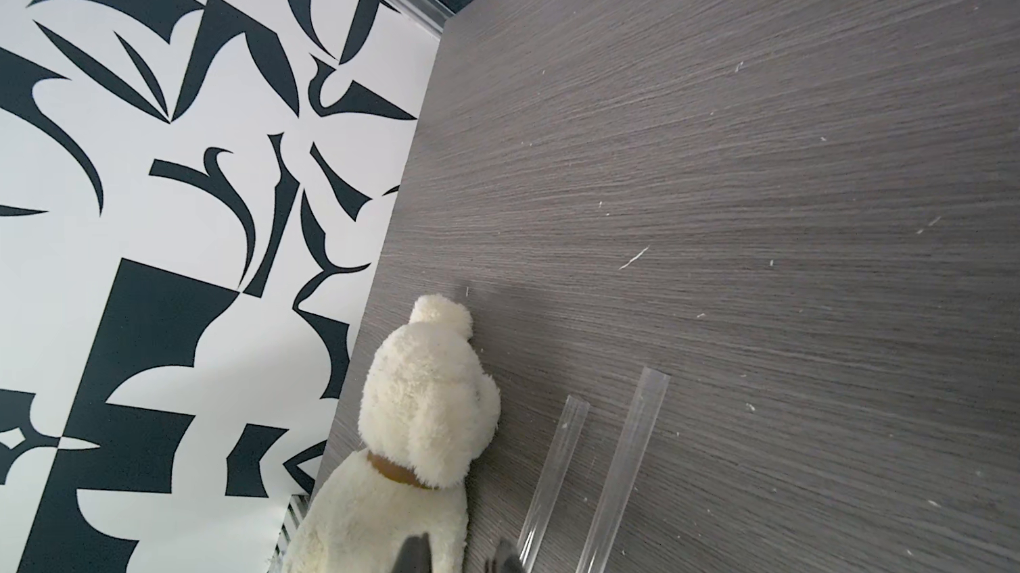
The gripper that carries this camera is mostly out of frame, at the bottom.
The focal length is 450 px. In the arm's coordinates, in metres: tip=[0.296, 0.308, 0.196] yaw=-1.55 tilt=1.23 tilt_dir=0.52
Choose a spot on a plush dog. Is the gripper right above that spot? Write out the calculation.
Plush dog: pixel (411, 455)
Spot straight below the gripper: (823, 568)
Error right in the image ≈ -0.186 m
Error up in the image ≈ 0.061 m
Image right, in the arm's axes = (cos(yaw), sin(yaw)) = (cos(-1.55), sin(-1.55)) = (0.021, -1.000)
Image up, in the arm's axes = (-sin(yaw), cos(yaw)) = (1.000, 0.021)
Move = error right * image right + error up * image up = -0.186 * (0.021, -1.000) + 0.061 * (1.000, 0.021) = (0.057, 0.187) m
New position = tip + move = (0.296, 0.308) + (0.057, 0.187) = (0.353, 0.495) m
Length of the move = sqrt(0.057^2 + 0.187^2) = 0.195 m
Lined up (within 0.02 m)? 0.195 >= 0.02, so no
